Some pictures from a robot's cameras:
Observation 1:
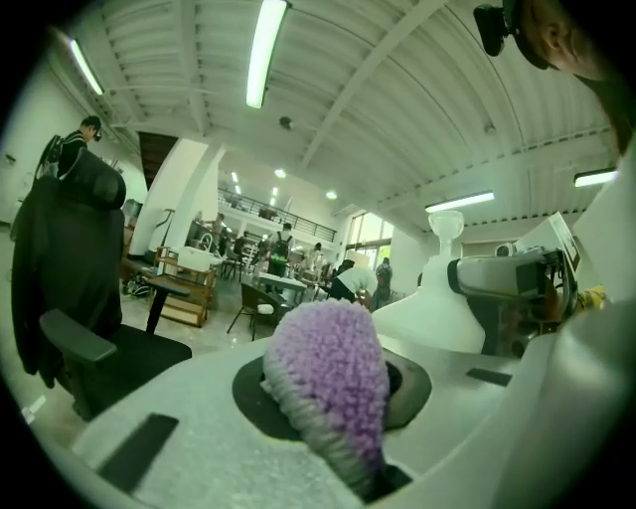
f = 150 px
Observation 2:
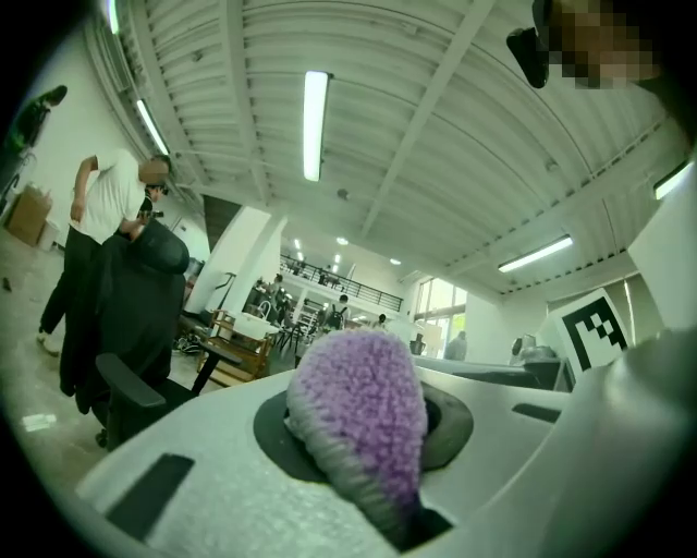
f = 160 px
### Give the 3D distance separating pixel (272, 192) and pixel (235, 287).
188 centimetres

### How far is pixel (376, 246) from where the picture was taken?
307 centimetres

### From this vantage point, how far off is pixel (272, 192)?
275 centimetres

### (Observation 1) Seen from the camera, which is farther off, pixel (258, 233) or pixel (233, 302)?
Pixel (258, 233)

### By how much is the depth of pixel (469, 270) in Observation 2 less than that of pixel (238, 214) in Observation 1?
197 centimetres

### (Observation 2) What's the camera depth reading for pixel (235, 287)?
221 centimetres

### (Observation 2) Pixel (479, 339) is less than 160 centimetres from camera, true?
No

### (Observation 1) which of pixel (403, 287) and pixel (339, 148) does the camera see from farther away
Pixel (403, 287)

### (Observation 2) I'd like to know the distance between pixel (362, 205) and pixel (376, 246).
85 centimetres

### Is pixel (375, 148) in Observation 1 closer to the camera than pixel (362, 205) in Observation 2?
Yes

